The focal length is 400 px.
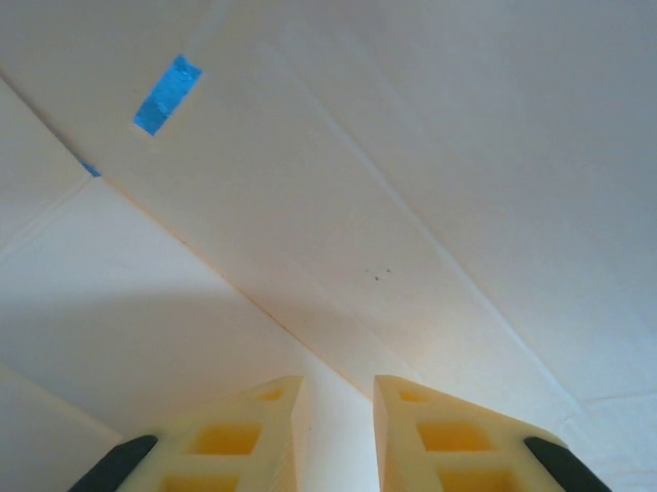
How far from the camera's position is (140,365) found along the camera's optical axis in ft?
0.28

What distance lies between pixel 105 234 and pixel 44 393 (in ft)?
0.11

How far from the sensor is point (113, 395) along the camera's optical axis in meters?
0.08

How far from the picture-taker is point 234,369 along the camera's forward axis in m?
0.10

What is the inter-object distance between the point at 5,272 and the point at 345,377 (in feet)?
0.27

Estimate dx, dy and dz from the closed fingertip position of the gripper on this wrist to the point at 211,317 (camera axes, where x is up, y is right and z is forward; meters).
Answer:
(0.018, -0.030, 0.001)

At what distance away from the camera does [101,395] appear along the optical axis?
83 mm

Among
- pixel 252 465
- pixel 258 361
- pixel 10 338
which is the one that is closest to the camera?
pixel 252 465

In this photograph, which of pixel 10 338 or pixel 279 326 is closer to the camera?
pixel 10 338

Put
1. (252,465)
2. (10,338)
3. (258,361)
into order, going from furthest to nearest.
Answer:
(258,361) → (10,338) → (252,465)

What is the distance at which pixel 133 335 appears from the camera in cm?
8.5

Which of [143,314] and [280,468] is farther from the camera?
[143,314]

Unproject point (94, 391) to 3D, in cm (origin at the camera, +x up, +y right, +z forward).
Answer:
(-3.0, -4.9, 8.2)

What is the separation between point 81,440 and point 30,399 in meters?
0.01

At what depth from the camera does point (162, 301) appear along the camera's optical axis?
0.09 meters

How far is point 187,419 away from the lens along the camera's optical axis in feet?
0.23

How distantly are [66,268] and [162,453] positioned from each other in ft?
0.15

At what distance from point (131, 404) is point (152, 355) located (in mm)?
11

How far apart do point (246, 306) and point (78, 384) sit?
0.124 ft

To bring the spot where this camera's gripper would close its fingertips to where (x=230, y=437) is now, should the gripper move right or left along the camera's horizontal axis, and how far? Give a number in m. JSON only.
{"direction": "left", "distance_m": 0.020}

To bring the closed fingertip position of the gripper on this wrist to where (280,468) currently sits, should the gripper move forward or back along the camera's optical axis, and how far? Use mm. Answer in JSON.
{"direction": "back", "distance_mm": 33}

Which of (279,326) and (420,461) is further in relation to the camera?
(279,326)

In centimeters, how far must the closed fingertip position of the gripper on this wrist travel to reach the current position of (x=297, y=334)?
2.0

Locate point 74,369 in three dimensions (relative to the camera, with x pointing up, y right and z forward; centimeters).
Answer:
(-2.5, -5.3, 8.1)

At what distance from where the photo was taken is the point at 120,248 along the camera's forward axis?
0.09 m

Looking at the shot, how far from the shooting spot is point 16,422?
0.07 m

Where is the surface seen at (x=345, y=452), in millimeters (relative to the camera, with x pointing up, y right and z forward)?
(-57, 3, 110)
